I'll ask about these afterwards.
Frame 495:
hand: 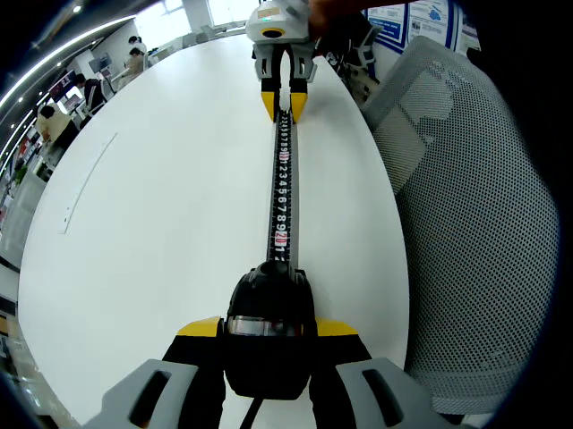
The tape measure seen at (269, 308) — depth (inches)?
3.3
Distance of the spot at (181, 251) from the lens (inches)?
7.2
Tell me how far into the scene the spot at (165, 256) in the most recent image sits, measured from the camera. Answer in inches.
7.2
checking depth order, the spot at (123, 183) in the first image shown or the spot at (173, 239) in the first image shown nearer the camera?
spot at (173, 239) in the first image shown
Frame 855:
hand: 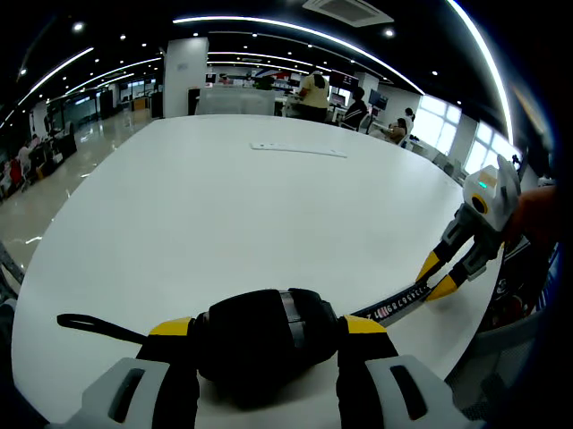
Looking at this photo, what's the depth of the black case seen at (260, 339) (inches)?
2.8
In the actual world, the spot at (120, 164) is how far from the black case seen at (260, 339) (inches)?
19.5
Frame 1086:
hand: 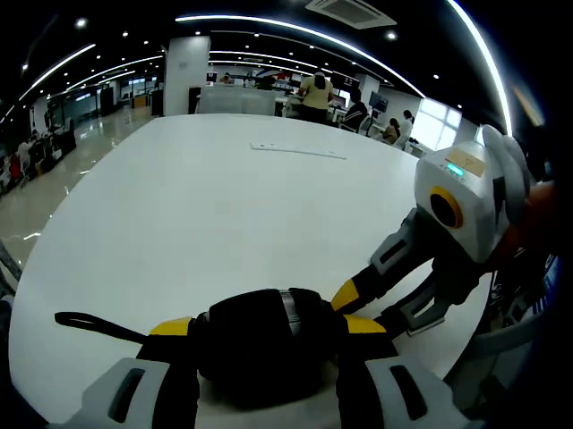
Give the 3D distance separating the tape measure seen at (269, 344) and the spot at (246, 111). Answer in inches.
47.3
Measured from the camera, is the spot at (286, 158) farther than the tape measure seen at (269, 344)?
Yes.
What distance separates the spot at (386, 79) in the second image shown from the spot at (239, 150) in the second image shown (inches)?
271.6
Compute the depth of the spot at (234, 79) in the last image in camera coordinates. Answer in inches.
170.7
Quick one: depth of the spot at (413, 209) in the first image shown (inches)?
7.6
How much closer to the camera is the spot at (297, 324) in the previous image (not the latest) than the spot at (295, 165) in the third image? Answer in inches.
13.3
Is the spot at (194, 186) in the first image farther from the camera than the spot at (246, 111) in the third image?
No.
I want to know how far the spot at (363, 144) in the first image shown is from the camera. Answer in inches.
9.1
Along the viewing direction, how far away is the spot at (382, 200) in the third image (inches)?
14.9
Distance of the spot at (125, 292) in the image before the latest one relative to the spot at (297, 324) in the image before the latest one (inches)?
6.8
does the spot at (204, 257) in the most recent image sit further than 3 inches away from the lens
Yes.
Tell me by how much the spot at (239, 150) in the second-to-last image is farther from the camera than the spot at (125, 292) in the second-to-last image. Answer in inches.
11.9
